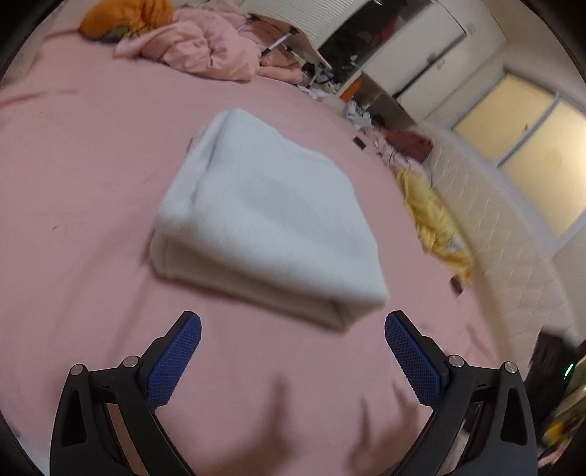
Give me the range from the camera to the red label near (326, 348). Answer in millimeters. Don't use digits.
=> Not visible
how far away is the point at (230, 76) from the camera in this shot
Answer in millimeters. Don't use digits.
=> Five hundred two millimetres
